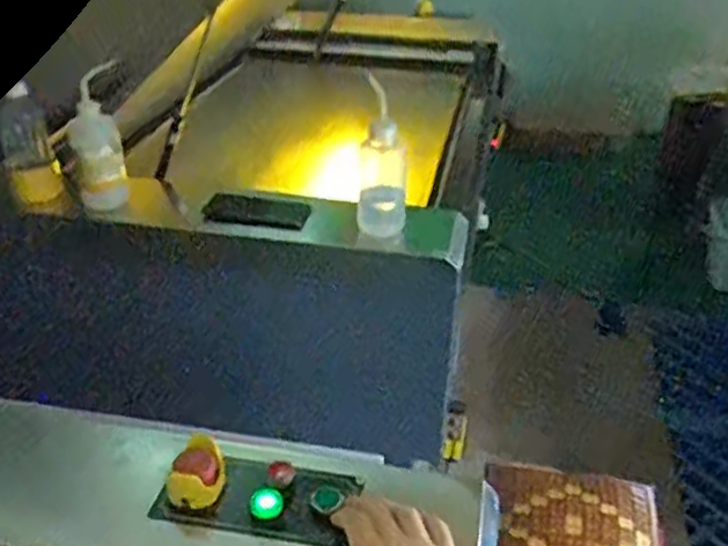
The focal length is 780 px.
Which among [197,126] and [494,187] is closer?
[197,126]

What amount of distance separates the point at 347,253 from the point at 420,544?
23.40 inches

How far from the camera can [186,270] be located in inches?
52.52

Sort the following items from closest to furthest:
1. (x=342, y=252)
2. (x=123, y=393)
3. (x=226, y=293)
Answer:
(x=342, y=252) < (x=226, y=293) < (x=123, y=393)

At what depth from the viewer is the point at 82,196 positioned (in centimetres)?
126.1

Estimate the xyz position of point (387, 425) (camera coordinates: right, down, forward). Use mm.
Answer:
(41, 272, 1403)

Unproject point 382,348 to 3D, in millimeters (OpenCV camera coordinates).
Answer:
(31, 127, 1315)

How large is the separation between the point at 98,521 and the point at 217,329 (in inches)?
20.71

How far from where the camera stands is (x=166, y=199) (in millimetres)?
1302

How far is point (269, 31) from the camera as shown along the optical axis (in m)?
2.333

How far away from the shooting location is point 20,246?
1358mm

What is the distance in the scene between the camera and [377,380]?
53.58 inches

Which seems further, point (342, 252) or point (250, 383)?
point (250, 383)

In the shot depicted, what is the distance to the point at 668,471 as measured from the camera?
1.982 meters

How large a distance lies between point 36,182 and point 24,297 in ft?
0.783

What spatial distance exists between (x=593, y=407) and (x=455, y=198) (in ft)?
3.540

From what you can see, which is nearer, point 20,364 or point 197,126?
point 20,364

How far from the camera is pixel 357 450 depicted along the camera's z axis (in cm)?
144.0

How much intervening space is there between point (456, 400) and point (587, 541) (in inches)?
12.93

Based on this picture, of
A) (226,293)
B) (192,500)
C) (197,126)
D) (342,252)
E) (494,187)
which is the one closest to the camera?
(192,500)

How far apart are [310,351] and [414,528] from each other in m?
0.711

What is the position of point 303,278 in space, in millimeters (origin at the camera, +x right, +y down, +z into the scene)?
(-97, 8, 1266)

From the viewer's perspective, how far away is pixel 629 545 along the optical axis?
138.1 cm
